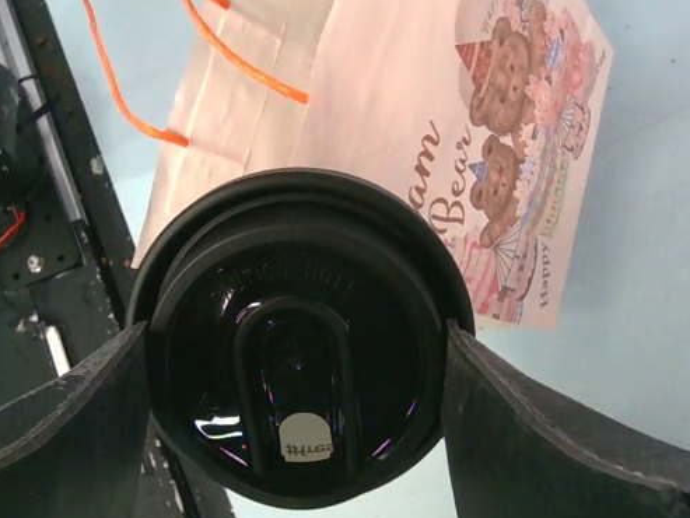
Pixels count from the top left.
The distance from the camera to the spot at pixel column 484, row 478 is 0.105 m.
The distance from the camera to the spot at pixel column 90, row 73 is 0.566 m.
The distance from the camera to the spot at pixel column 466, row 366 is 0.118 m.
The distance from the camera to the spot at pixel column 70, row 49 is 0.573 m.
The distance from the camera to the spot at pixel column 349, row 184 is 0.142 m.
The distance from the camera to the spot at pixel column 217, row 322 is 0.138 m.
